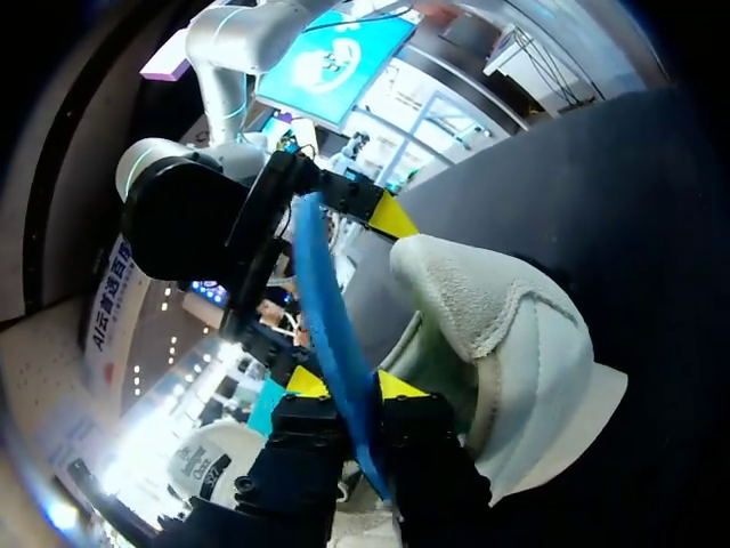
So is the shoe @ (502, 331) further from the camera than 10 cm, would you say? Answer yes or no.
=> No.
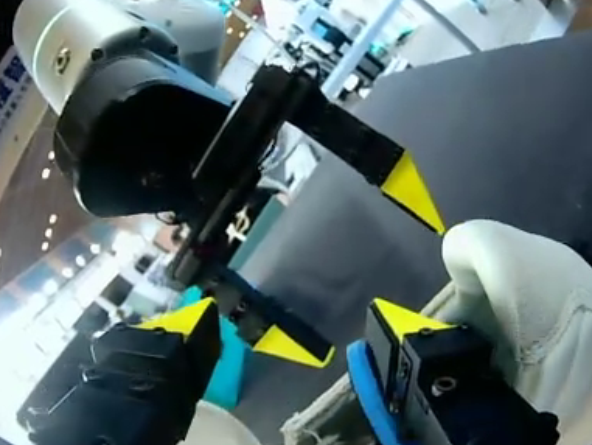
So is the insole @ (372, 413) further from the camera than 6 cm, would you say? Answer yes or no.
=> Yes.
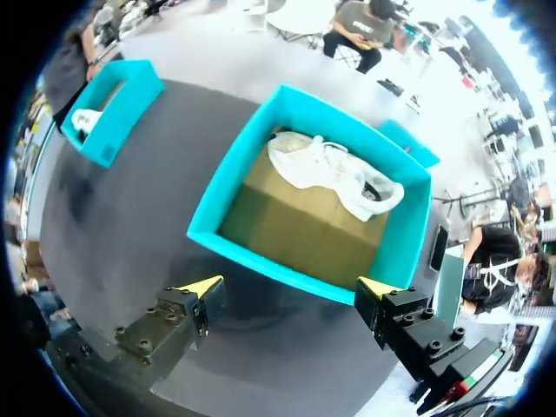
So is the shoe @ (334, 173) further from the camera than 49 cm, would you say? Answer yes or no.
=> No.
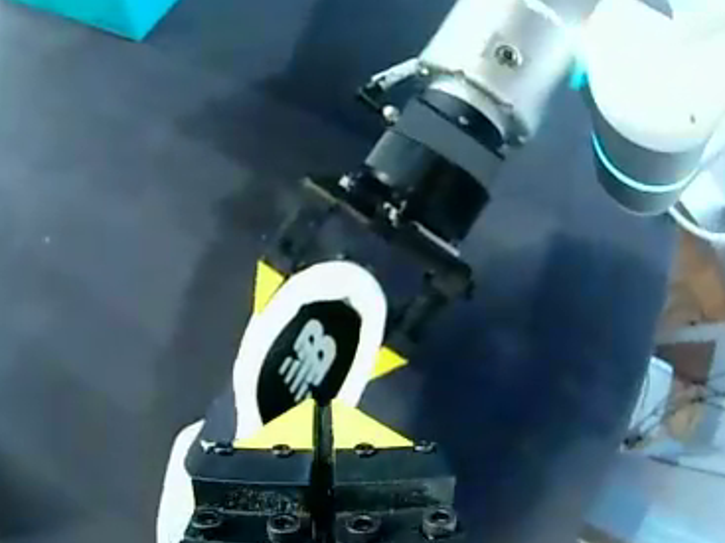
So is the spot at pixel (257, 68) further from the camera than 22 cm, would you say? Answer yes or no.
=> Yes.
